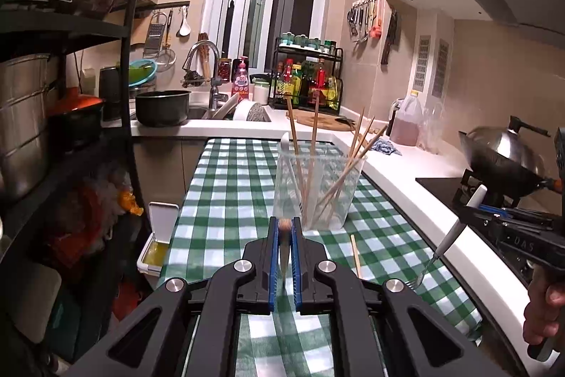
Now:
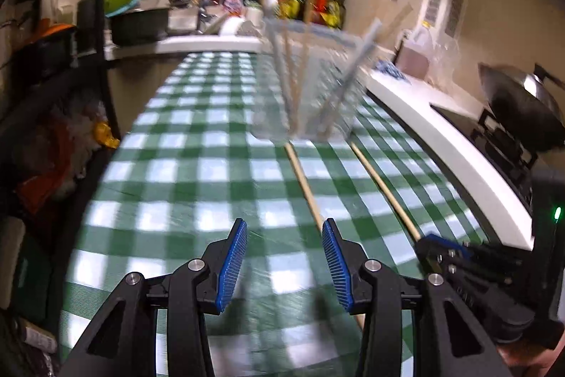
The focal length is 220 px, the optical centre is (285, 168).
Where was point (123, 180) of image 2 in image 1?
[184, 263]
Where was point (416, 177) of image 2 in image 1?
[398, 249]
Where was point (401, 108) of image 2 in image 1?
[389, 189]
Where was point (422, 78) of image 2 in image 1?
[414, 144]
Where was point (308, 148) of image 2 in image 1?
[315, 237]
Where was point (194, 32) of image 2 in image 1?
[208, 111]
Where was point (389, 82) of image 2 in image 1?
[381, 163]
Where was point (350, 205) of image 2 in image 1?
hidden
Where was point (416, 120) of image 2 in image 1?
[401, 199]
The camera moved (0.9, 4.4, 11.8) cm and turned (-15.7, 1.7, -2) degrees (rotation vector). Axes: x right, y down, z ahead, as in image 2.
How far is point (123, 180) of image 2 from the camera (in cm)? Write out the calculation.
Same point in image 1: (184, 263)
Lens distortion: too large to triangulate
Estimated depth ~ 18.8 cm
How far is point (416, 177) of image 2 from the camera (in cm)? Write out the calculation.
Same point in image 1: (398, 249)
Lens distortion: too large to triangulate
Estimated depth ~ 28.3 cm
